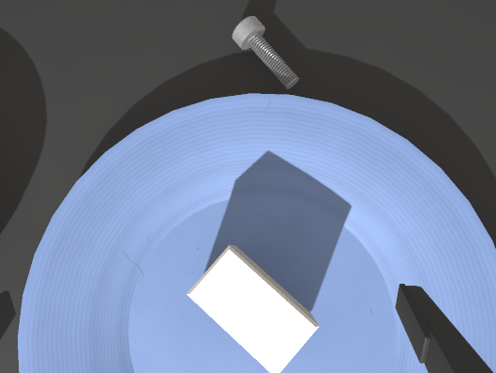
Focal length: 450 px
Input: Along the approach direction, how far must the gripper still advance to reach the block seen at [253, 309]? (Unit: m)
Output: 0.046 meters
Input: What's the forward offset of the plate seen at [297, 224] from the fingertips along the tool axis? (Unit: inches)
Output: 3.7 inches
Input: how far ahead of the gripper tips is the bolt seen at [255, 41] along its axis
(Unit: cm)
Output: 13.8 centimeters
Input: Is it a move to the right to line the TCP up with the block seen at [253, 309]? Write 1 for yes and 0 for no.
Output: 1
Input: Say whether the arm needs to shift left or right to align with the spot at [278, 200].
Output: right
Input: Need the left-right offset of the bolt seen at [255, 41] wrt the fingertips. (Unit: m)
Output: right: 0.017 meters
